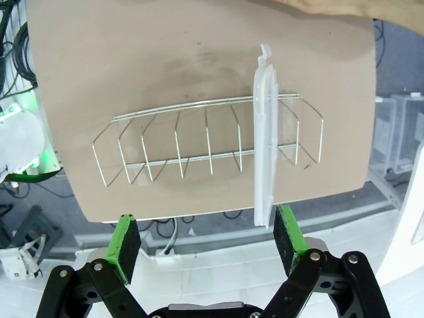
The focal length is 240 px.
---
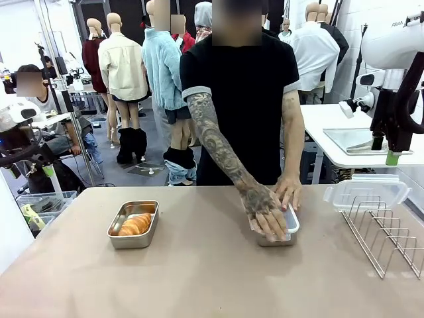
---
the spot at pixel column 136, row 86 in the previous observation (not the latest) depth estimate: 35 cm
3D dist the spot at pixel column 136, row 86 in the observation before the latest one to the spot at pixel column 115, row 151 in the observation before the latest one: 12 cm
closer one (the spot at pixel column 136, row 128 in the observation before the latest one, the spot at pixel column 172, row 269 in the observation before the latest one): The spot at pixel column 136, row 128 in the observation before the latest one
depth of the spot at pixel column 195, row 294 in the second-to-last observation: 132 cm
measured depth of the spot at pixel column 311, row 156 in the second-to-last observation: 41 cm
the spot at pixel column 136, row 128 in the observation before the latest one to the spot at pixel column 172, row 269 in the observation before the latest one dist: 138 cm
